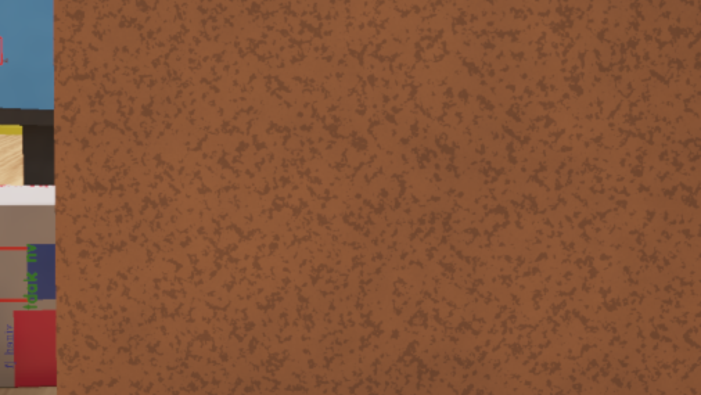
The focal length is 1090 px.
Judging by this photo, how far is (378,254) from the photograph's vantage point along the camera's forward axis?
0.993 feet

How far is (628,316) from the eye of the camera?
29.6 cm

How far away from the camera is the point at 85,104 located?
1.011ft

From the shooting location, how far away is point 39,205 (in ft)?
1.471

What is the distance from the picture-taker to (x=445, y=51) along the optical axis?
11.57 inches

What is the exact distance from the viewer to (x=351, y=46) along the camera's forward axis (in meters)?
0.297

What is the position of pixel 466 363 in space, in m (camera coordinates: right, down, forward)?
(0.032, 0.047, 0.303)

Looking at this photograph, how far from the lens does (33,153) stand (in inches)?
30.82

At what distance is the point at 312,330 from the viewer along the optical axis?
30.7cm

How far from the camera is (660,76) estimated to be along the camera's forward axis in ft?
0.943

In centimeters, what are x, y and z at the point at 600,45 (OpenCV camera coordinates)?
(6.7, -4.1, 28.8)
